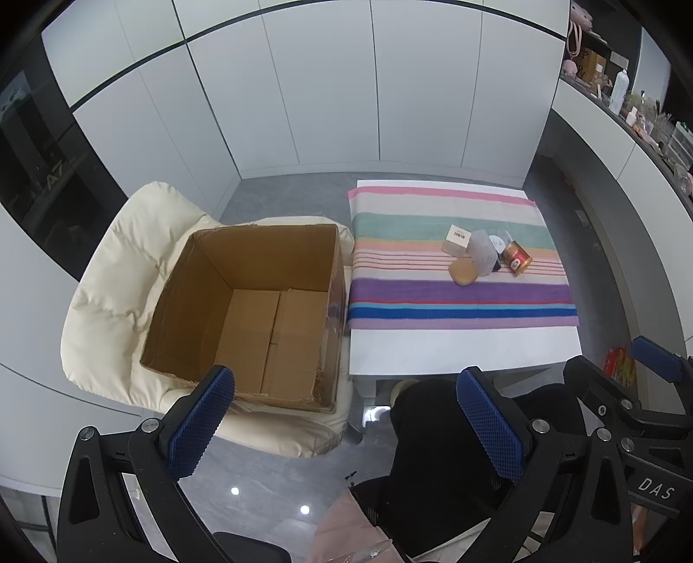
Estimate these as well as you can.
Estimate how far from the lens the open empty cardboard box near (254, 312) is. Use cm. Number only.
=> 59.3
